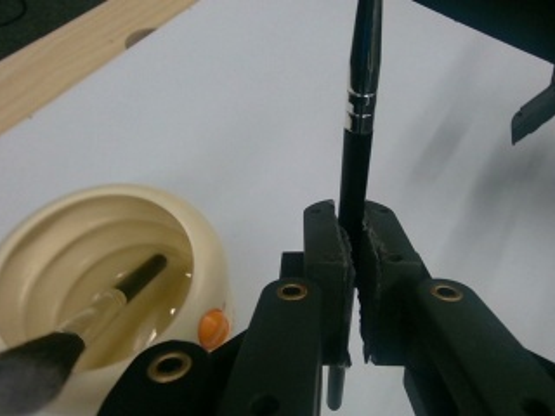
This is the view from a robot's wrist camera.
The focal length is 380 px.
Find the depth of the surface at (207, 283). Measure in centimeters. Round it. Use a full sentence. The distance from the camera to the surface at (207, 283) is 17 cm.
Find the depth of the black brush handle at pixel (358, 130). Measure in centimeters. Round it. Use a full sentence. The distance from the camera to the black brush handle at pixel (358, 130) is 9 cm.
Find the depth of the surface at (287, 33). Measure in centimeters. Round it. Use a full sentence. The distance from the camera to the surface at (287, 33) is 41 cm.
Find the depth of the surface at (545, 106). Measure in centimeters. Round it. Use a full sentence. The distance from the camera to the surface at (545, 106) is 24 cm.
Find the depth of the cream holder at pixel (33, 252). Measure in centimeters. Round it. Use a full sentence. The distance from the camera to the cream holder at pixel (33, 252) is 18 cm.
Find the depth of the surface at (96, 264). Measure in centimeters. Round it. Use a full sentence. The distance from the camera to the surface at (96, 264) is 23 cm.
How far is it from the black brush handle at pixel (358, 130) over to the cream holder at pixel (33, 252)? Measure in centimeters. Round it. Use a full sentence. Going straight from the black brush handle at pixel (358, 130) to the cream holder at pixel (33, 252) covers 17 cm.
